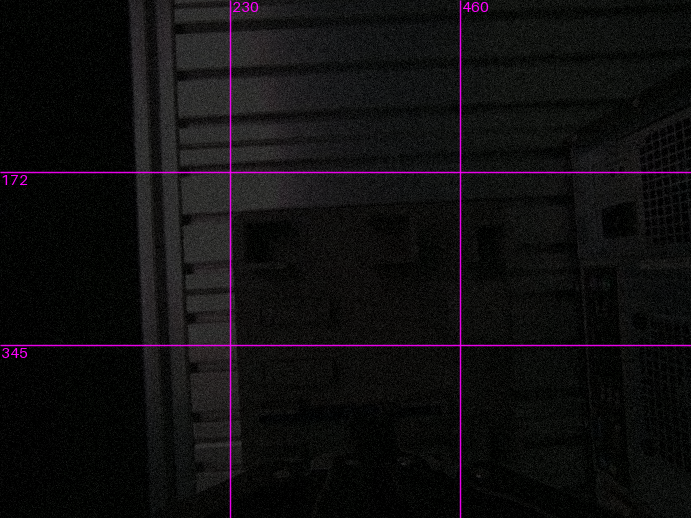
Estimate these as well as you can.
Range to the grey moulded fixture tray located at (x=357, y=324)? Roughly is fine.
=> I'd say 34 centimetres.
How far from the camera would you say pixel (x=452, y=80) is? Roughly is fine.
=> Approximately 36 centimetres.
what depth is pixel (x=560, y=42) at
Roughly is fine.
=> 36 centimetres or so.
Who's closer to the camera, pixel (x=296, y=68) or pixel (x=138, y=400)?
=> Pixel (x=296, y=68) is closest.
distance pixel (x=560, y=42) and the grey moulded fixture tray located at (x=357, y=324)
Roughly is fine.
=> Somewhere around 29 centimetres.
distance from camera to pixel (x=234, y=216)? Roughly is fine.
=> It's about 34 centimetres away.
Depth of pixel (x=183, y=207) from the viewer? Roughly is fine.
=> The depth is 35 centimetres.
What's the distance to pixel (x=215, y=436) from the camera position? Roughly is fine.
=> It's roughly 34 centimetres from the lens.
